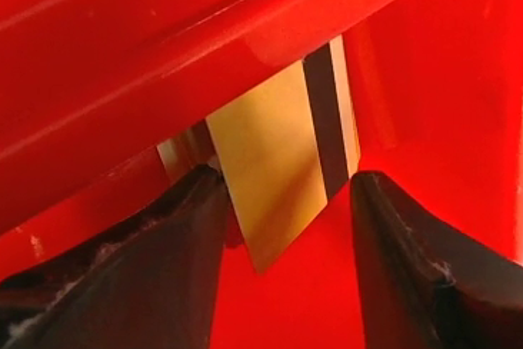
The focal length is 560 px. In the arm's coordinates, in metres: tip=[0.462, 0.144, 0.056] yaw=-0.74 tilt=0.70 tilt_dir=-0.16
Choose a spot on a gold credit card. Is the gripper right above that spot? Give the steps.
Gold credit card: at (273, 153)
Where the gripper would land: (288, 173)
Gap right in the picture ≈ -0.006 m
Gap up in the picture ≈ 0.011 m
Picture right, in the arm's axes = (cos(yaw), sin(yaw)) = (cos(-0.74), sin(-0.74)) = (0.738, -0.674)
Picture up, in the arm's axes = (-sin(yaw), cos(yaw)) = (0.674, 0.738)
Move = gap right * picture right + gap up * picture up = -0.006 * (0.738, -0.674) + 0.011 * (0.674, 0.738) = (0.003, 0.012) m
Target = tip + move = (0.462, 0.144) + (0.003, 0.012) = (0.465, 0.156) m
Length of the move = sqrt(0.003^2 + 0.012^2) = 0.012 m
Lined up (within 0.02 m)? 0.012 < 0.02, so yes
